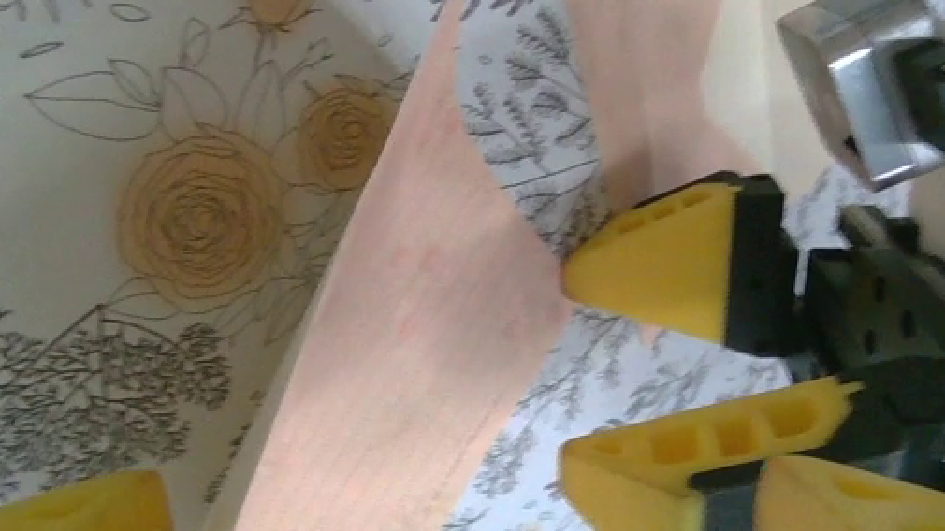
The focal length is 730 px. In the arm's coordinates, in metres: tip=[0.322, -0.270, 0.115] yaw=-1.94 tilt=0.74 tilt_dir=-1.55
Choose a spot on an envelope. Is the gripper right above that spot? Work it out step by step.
Envelope: at (672, 28)
Going straight down, the gripper lands at: (178, 324)
Gap right in the image ≈ 0.188 m
Gap up in the image ≈ 0.072 m
Image right, in the arm's axes = (cos(yaw), sin(yaw)) = (cos(-1.94), sin(-1.94)) = (-0.361, -0.933)
Image up, in the arm's axes = (-sin(yaw), cos(yaw)) = (0.933, -0.361)
Move = gap right × image right + gap up × image up = 0.188 × (-0.361, -0.933) + 0.072 × (0.933, -0.361) = (-0.001, -0.201) m
Goal = tip + move = (0.322, -0.270) + (-0.001, -0.201) = (0.321, -0.471) m
Distance to move = √((-0.001)² + (-0.201)²) = 0.201 m
Lined up (within 0.02 m)? 0.201 ≥ 0.02, so no
